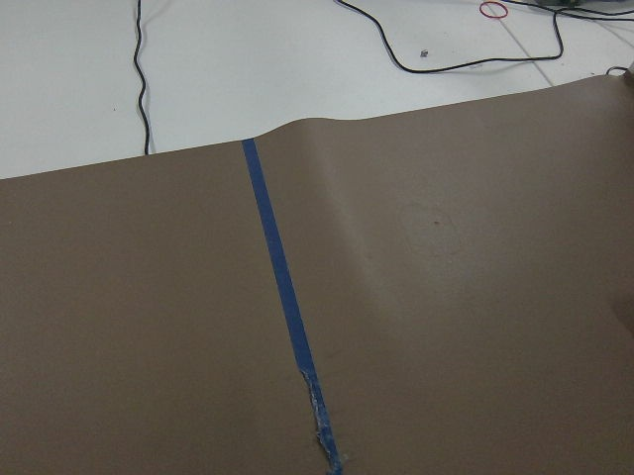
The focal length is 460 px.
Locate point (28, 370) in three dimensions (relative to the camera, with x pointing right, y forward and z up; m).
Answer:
(-0.175, 0.277, -0.079)

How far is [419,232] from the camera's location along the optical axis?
34.0 centimetres

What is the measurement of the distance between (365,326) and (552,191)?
192 mm

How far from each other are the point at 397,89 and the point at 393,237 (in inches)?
12.26

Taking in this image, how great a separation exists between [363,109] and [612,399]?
400mm

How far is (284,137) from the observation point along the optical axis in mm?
383

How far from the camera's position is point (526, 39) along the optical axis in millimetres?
647

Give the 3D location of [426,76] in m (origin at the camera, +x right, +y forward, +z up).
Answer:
(0.141, 0.597, 0.212)

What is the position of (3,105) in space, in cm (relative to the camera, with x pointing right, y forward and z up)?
(-37.0, 53.9, 15.9)

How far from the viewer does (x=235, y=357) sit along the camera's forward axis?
286mm

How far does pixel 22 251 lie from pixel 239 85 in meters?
0.342

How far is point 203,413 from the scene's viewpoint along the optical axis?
0.268 m

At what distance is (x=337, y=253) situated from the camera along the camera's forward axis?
0.327 meters

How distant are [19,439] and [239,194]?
206 mm

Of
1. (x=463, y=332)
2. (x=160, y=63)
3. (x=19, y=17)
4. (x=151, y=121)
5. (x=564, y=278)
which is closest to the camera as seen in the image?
(x=463, y=332)

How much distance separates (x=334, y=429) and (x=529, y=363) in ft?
0.425

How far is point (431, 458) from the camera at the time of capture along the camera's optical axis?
258 millimetres

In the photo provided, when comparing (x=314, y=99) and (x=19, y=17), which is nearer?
(x=314, y=99)

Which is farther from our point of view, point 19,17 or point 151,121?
point 19,17

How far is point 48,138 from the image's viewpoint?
51.5cm

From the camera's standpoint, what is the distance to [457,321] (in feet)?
0.993

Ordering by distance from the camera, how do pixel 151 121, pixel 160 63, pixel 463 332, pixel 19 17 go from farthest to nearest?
pixel 19 17 → pixel 160 63 → pixel 151 121 → pixel 463 332

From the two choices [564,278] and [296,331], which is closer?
[296,331]
